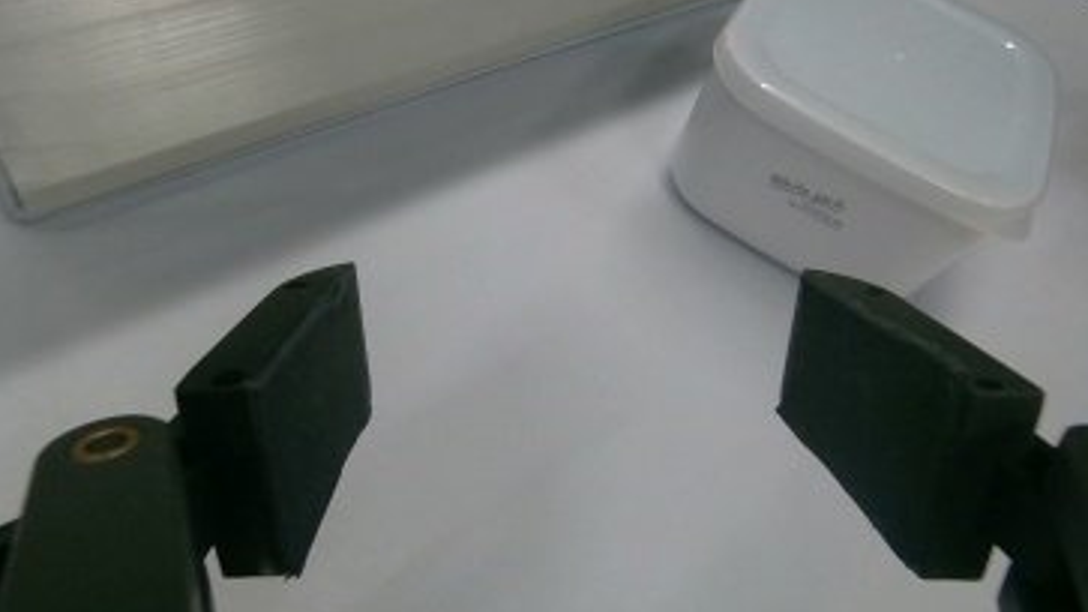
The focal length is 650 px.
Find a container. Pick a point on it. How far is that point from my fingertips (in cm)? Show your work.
Where the fingertips would meet: at (562, 299), depth ≈ 10.8 cm
Container: at (861, 154), depth ≈ 19.4 cm
Forward = object depth - fingertip depth = 19.4 - 10.8 = 8.6 cm
Right of the fingertips ≈ 9.3 cm
Down from the fingertips ≈ -4.7 cm
Straight-line distance = √(forward² + right² + down²) = √(8.6² + 9.3² + (-4.7)²) = 13.5 cm
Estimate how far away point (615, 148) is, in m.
0.267
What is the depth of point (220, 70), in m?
0.225
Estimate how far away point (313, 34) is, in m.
0.245
